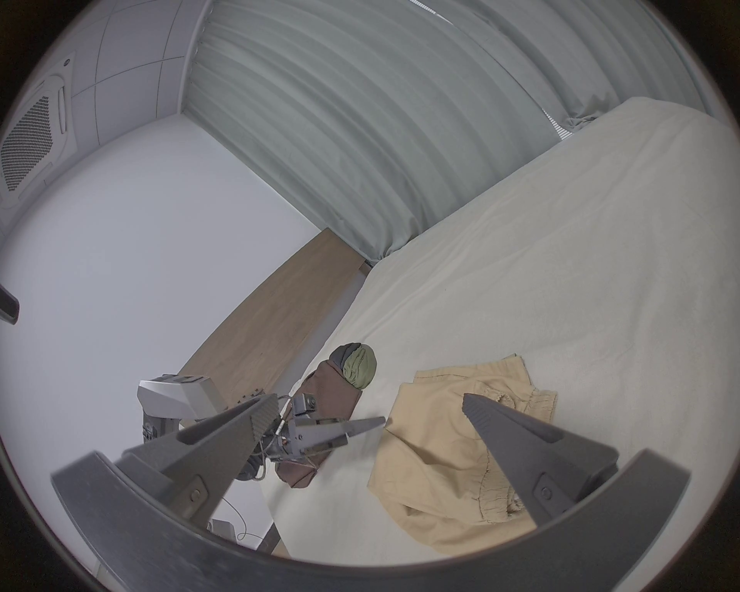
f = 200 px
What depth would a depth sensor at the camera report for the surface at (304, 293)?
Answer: 46.1 inches.
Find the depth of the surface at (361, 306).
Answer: 41.0 inches.
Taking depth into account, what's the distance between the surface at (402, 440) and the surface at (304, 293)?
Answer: 41.0 inches.
